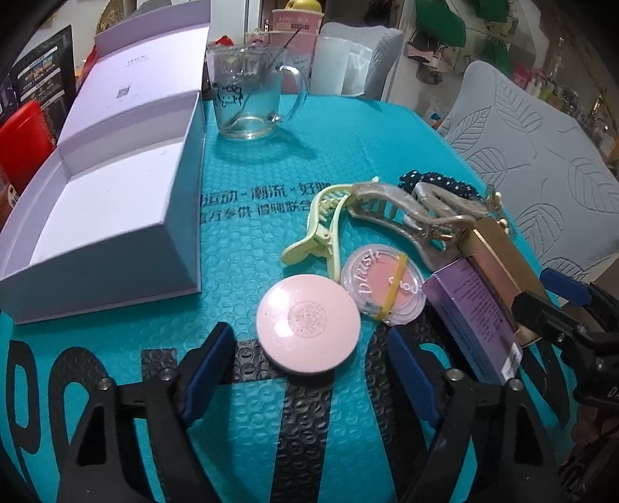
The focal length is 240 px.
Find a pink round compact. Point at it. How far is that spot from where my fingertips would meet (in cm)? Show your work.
Where the fingertips would meet: pixel (307, 323), depth ≈ 13.1 cm
Pink round compact: pixel (308, 324), depth ≈ 10.6 cm
Ahead = object depth - fingertip depth = 10.6 - 13.1 = -2.5 cm
Right of the fingertips ≈ 0.0 cm
Down from the fingertips ≈ -0.6 cm
Distance = √(ahead² + right² + down²) = √((-2.5)² + 0.0² + (-0.6)²) = 2.6 cm
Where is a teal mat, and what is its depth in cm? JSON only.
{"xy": [248, 240], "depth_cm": 15.4}
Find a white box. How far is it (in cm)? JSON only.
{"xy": [116, 248], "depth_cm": 8.2}
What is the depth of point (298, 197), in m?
0.18
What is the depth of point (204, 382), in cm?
7.4
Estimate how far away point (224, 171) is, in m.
0.20
